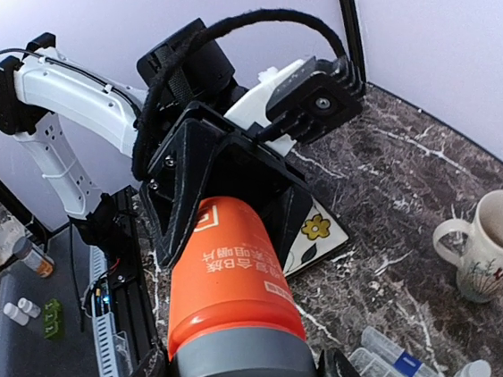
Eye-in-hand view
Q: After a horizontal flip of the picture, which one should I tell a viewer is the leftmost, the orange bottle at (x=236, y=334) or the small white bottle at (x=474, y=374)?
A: the small white bottle
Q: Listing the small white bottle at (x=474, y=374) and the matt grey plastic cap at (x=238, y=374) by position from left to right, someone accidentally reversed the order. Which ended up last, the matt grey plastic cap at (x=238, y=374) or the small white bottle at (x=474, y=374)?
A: the matt grey plastic cap
